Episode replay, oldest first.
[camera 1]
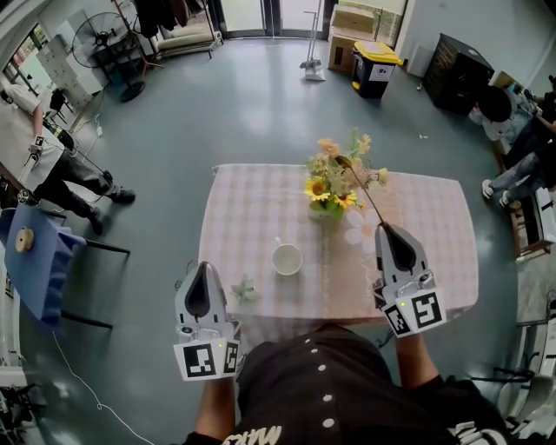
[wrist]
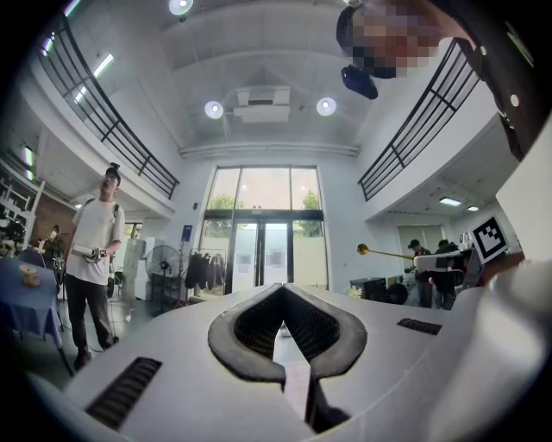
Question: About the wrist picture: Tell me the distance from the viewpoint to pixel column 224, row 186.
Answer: ~3.93 metres

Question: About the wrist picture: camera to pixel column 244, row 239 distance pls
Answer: ~3.35 metres

